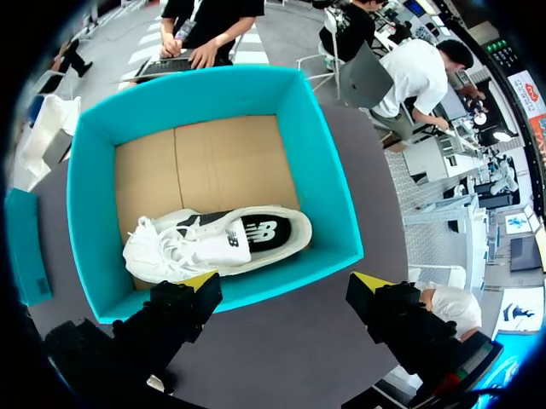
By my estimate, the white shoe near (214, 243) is 0.197 m from the camera.
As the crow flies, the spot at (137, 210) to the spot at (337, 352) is 0.544 m.
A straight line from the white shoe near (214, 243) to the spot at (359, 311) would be 0.169 m long.
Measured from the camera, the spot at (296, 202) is 0.339 m away.
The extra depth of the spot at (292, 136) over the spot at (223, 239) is 0.103 m.
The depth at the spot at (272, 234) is 0.272 m.
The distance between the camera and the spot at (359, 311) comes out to 0.089 m.
